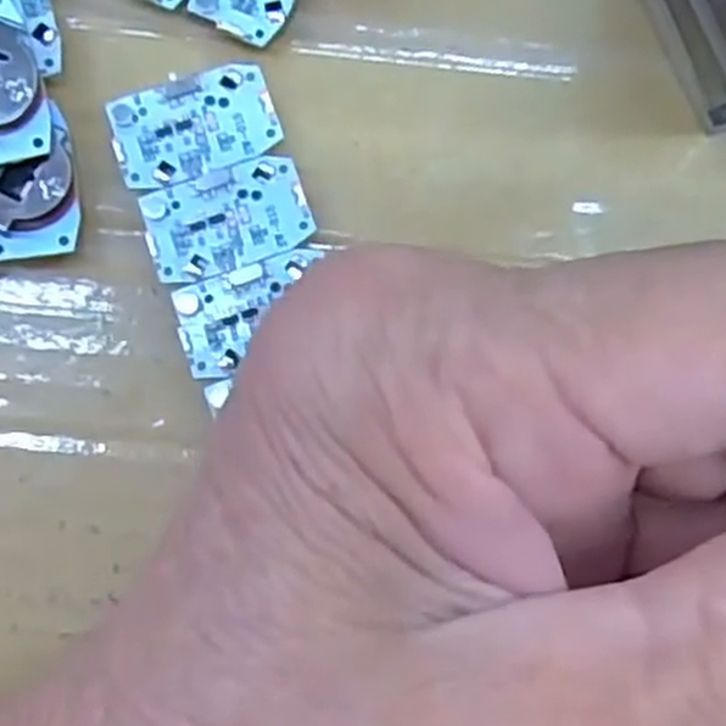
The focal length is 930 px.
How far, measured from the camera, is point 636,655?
91 mm

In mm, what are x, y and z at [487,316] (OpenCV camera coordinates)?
(13, -5, 94)

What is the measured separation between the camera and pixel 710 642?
0.302 feet

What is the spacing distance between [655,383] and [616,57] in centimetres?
10.3

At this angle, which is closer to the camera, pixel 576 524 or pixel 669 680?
pixel 669 680

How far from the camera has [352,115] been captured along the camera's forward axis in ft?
0.570

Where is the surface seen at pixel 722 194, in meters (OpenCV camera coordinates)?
(0.070, -0.033, 0.176)

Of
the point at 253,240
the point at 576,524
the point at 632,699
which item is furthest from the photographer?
the point at 253,240

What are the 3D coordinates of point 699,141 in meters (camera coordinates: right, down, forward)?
(0.065, -0.043, 0.176)

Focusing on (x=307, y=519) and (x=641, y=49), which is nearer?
(x=307, y=519)

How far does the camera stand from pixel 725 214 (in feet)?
0.576

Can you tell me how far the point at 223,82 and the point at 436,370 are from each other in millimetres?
99

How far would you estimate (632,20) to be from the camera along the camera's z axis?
0.578 feet

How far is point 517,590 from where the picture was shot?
9.8 centimetres

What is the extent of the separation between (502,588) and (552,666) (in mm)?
10

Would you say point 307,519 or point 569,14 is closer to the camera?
point 307,519

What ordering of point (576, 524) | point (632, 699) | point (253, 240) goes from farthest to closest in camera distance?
point (253, 240), point (576, 524), point (632, 699)

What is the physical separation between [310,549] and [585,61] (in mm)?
124

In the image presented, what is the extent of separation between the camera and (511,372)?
92mm

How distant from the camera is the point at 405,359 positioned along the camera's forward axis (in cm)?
9.1

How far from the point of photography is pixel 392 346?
91 millimetres

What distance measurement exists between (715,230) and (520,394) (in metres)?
0.103

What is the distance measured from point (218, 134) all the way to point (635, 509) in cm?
9.9
